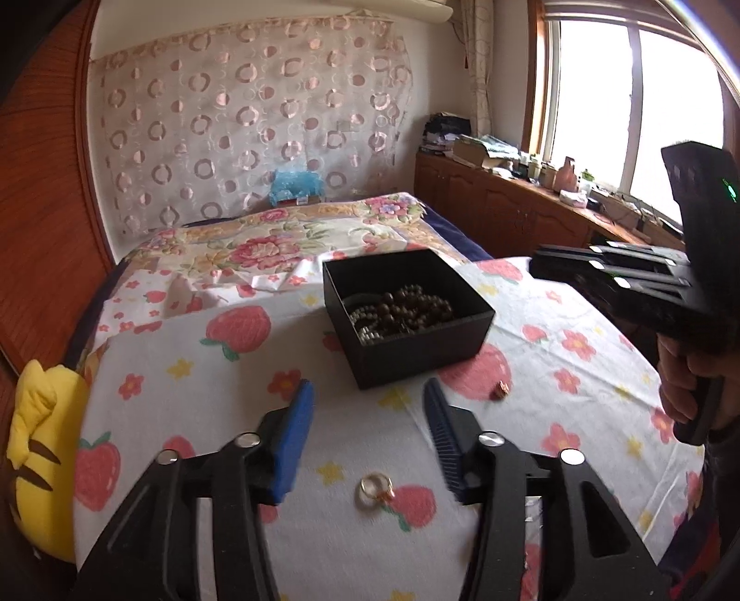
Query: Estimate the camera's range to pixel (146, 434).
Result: Maybe 0.18m.
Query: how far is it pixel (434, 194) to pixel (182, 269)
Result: Around 1.80m.
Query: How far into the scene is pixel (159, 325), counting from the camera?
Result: Close to 0.28m.
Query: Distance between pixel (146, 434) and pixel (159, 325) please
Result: 0.15m or so.
